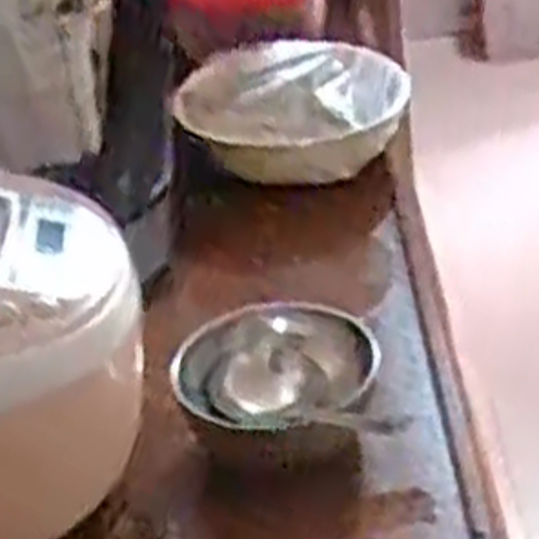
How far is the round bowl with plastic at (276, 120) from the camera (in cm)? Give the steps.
Endpoints: (172, 108), (406, 108)
Actual span ≈ 19.1 cm
Span in pixels = 406 - 172 = 234 px
Focal length ≈ 1250 px
Depth = focal length · actual span / span in pixels = 1250 · 19.1 / 234 = 102.0 cm
